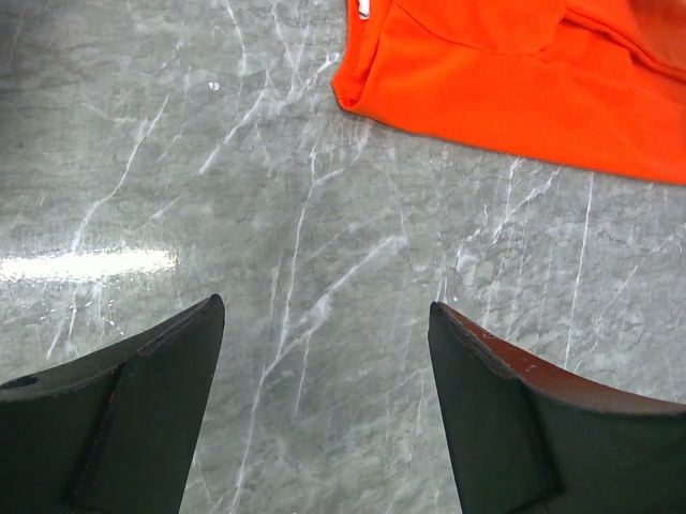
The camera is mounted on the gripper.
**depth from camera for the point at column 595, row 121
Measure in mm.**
The camera is 443 millimetres from the point at column 595, row 121.

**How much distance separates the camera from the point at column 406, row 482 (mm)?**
The depth is 329 millimetres.

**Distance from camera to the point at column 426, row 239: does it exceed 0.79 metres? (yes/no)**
No

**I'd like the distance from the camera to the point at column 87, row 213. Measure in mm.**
Approximately 265 millimetres.

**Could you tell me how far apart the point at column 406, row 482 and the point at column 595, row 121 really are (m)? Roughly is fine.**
About 0.41 metres apart.

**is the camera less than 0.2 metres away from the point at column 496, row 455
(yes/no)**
Yes

